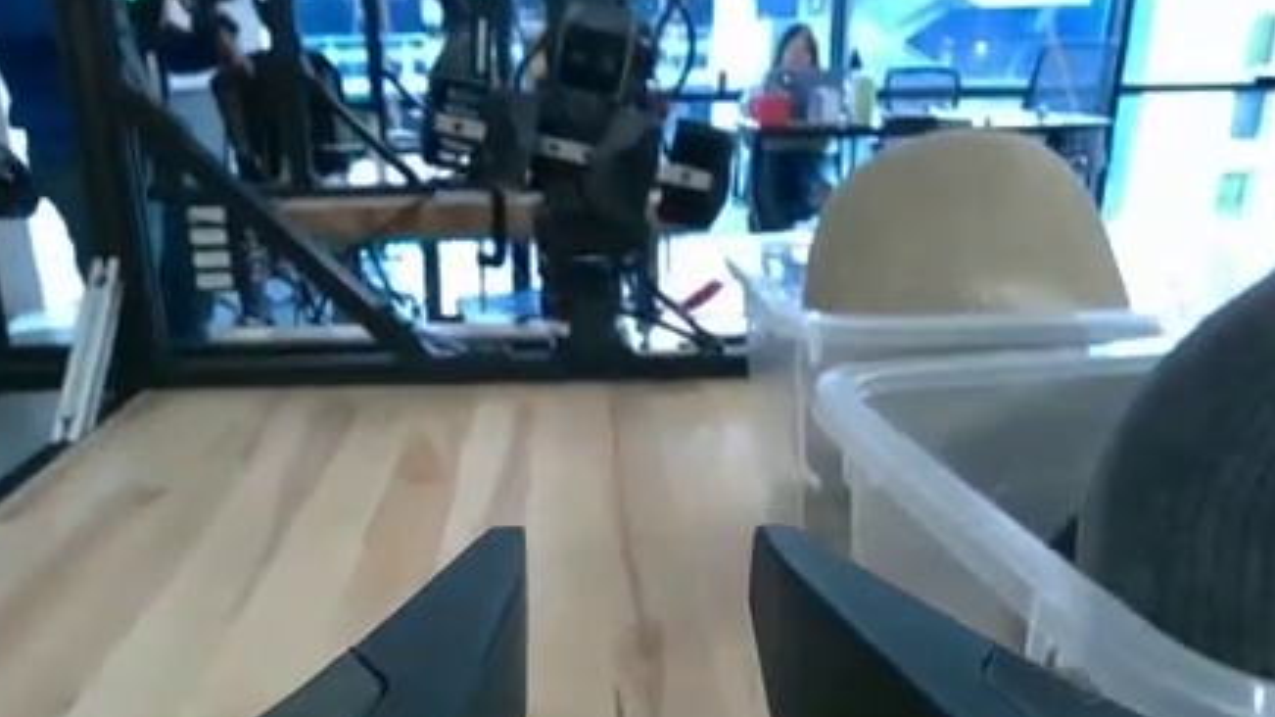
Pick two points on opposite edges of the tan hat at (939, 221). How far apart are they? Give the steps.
Real span ≈ 12.9 cm
Edges: (821, 221), (1100, 221)
Span in pixels = 1100 - 821 = 279 px
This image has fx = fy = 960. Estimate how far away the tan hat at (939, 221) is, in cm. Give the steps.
Depth = focal length · real span / span in pixels = 960 · 12.9 / 279 = 44.4 cm
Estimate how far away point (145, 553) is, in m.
0.509
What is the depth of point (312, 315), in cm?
83.5
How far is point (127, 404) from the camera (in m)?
0.729
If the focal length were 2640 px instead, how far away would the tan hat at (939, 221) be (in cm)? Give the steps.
Depth = focal length · real span / span in pixels = 2640 · 12.9 / 279 = 122.1 cm
